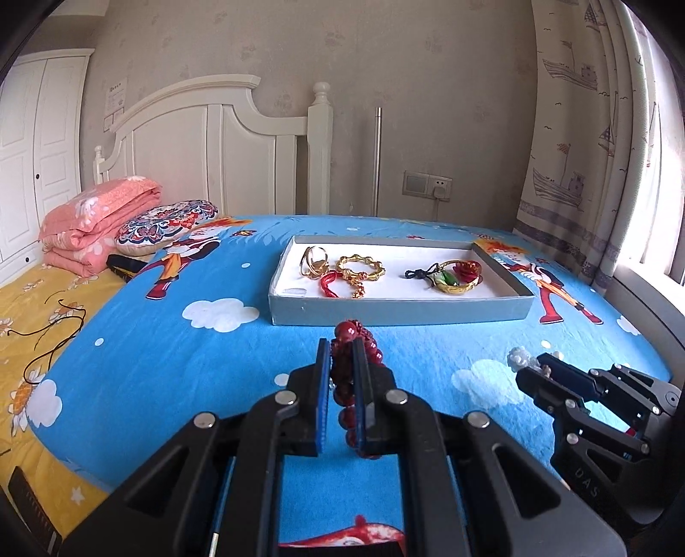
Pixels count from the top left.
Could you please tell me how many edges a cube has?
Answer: Twelve edges
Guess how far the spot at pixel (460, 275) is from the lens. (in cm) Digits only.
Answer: 33.2
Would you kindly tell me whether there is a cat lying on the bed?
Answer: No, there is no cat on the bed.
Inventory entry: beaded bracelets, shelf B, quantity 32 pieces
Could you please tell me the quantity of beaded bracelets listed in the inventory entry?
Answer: The entry lists a quantity of 32 pieces.
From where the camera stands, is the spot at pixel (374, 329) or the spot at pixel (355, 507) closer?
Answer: spot at pixel (355, 507)
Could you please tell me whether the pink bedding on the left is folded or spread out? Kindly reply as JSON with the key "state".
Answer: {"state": "folded"}
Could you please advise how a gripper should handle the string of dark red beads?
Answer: Please hold it gently and move it slowly, so the beads aren't crushed and the string isn't snagged or snapped.
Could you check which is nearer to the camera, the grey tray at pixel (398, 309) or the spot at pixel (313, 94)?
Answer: grey tray at pixel (398, 309)
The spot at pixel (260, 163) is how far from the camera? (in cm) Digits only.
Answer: 89.2
